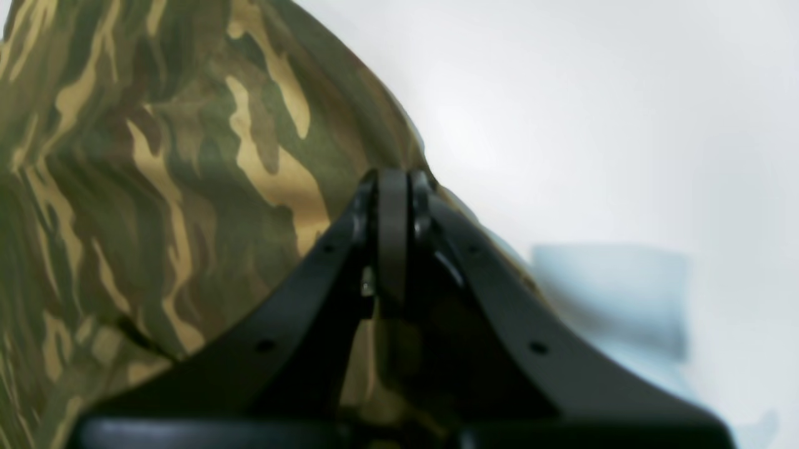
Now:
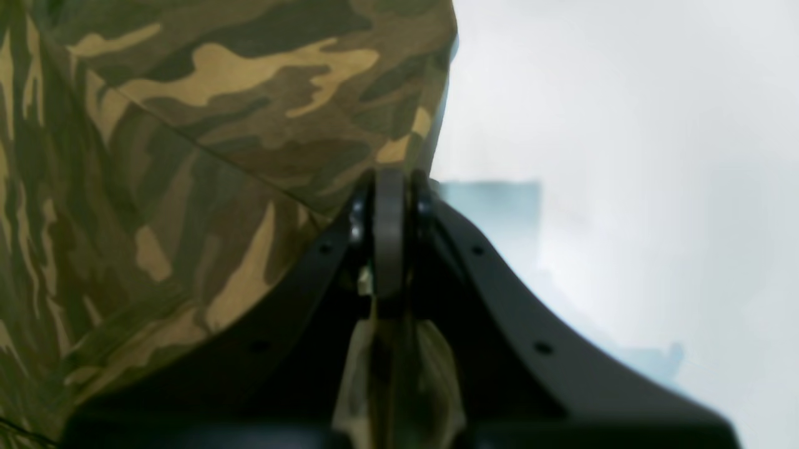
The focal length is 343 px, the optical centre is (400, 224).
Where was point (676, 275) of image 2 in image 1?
hidden
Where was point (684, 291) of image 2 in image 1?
hidden
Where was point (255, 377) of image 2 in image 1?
on the gripper
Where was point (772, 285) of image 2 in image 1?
[577, 275]
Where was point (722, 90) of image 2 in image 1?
[436, 107]
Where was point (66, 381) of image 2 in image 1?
out of view
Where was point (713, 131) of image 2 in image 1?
[444, 143]
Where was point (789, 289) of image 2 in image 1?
[599, 275]
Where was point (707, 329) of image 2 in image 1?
hidden
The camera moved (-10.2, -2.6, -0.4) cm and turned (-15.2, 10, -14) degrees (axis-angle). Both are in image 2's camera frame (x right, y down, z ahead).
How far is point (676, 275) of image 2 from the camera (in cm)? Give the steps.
In image 1: hidden, so can't triangulate
Depth ≈ 12.7 cm
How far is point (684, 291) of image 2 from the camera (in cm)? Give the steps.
In image 1: hidden, so can't triangulate
Depth ≈ 12.8 cm
